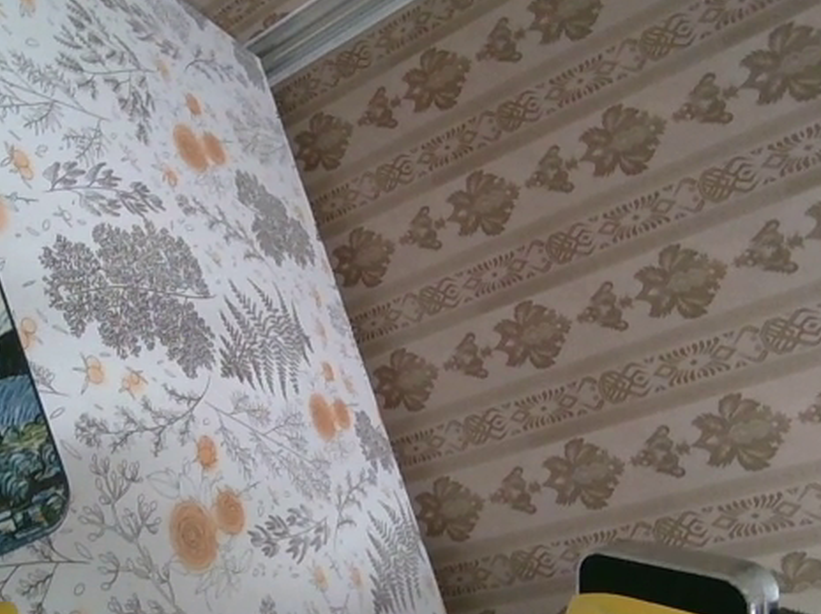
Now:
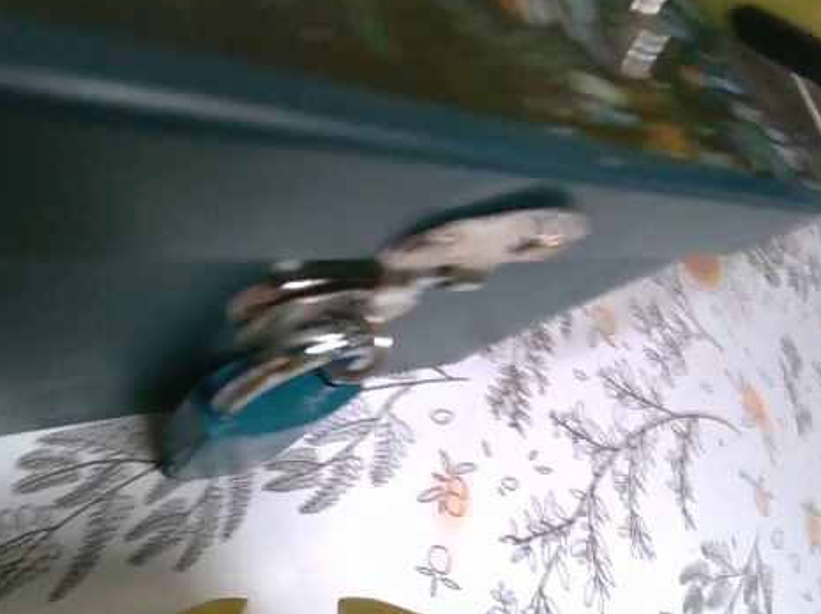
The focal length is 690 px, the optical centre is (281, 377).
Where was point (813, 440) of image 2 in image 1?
out of view
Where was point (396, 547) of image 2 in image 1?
out of view
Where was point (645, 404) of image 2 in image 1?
out of view
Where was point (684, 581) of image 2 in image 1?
out of view
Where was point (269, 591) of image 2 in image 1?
out of view
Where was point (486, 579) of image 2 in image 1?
out of view
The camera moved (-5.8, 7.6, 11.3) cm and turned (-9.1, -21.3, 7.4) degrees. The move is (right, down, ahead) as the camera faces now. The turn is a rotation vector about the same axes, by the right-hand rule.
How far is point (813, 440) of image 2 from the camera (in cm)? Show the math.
In image 1: out of view, so can't triangulate
Depth by eye ≈ 27.1 cm
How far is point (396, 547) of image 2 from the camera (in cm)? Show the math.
In image 1: out of view, so can't triangulate
Depth by eye ≈ 12.8 cm
